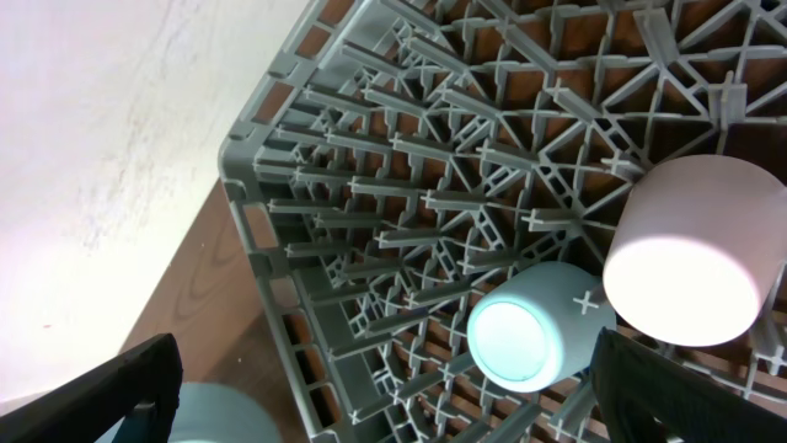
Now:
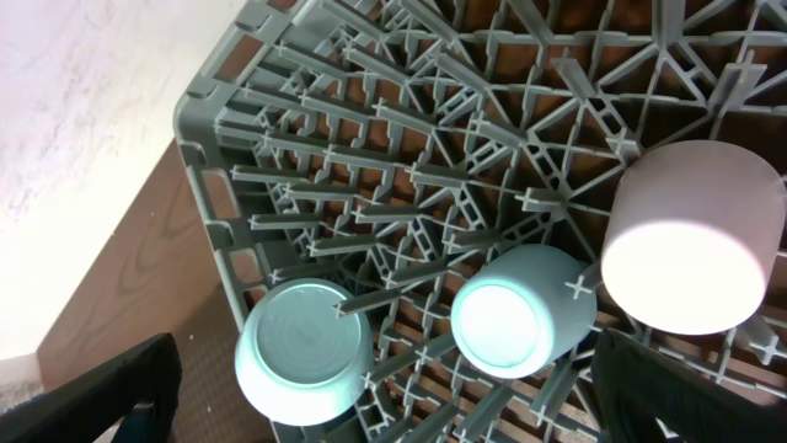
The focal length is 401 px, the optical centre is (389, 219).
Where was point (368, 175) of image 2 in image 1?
[393, 202]
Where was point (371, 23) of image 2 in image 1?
[389, 63]
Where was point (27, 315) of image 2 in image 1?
[98, 342]
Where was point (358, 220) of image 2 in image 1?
[381, 246]
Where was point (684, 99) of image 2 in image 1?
[687, 114]
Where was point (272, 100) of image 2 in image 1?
[303, 138]
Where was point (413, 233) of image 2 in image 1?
[437, 255]
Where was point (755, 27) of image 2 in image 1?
[751, 42]
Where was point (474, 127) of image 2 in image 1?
[482, 154]
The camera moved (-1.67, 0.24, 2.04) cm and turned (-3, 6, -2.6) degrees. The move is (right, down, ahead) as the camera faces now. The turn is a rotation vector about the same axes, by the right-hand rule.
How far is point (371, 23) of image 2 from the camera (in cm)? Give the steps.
In image 1: (389, 63)
Lens distortion: small
With the camera's turn undone = (389, 63) rotated by (3, -6, 2.6) degrees = (354, 37)
Shift in x = 354 - 371 = -17 px
Pixels from centre = 354 - 389 = -35 px
Depth = (focal length * move right - pixels from centre * move ahead) / shift = (401 * (-1.67) - (-35) * 2.04) / (-17) = (-669.67 - (-71.4)) / (-17) = -598.27 / (-17) = 35.2 cm
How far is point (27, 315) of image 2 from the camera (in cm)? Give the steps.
In image 1: (98, 342)
Lens distortion: small
With the camera's turn undone = (98, 342) rotated by (3, -6, 2.6) degrees = (28, 314)
Shift in x = 28 - 27 = 1 px, too small to triangulate
Estimated depth: about 84.0 cm
